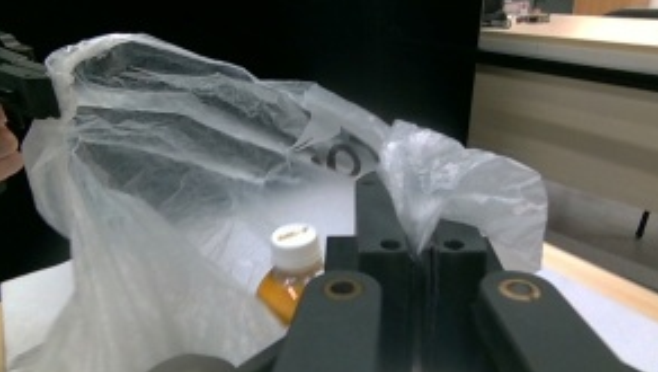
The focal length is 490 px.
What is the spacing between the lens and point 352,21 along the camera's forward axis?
1.512m

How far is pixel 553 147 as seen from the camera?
1.578m

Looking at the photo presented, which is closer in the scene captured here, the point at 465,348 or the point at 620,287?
the point at 465,348

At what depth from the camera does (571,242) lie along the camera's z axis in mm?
1757

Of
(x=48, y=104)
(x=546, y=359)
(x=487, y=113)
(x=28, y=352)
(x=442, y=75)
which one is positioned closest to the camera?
(x=546, y=359)

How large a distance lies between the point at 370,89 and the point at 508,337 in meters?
1.546

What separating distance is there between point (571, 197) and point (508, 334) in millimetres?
2219

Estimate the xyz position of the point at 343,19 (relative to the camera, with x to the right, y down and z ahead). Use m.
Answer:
(0.048, -0.525, 1.532)

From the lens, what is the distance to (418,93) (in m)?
1.513

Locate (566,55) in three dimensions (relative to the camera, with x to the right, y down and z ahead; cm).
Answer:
(70.0, -38.5, 139.2)

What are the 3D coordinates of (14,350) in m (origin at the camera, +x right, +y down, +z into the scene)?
(-0.300, 0.158, 0.484)

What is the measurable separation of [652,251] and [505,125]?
678 millimetres

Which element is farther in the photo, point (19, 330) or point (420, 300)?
point (19, 330)

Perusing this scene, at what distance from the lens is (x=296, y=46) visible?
4.944ft

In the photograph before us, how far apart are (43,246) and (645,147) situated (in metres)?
1.677

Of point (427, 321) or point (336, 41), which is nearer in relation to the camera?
point (427, 321)

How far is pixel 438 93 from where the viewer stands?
147.5 cm

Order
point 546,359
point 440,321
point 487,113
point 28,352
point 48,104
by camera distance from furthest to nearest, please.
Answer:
point 487,113 > point 28,352 > point 48,104 > point 440,321 > point 546,359

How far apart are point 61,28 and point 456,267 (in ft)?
4.082

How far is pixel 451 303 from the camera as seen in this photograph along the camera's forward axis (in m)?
0.081

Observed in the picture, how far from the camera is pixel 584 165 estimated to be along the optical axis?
1.510 metres

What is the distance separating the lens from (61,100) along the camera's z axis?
264mm

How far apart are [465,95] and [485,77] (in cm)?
31.2
